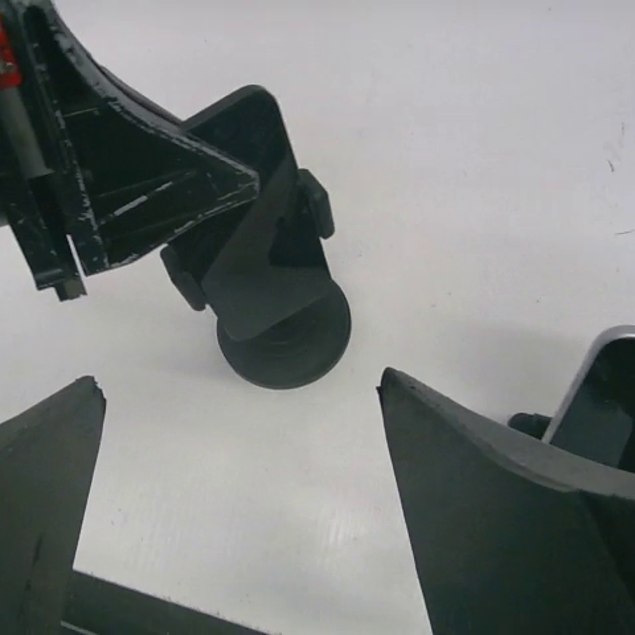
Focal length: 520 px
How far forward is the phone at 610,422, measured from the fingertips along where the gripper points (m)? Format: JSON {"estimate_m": 0.033}
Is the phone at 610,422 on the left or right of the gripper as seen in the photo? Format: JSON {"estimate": "right"}
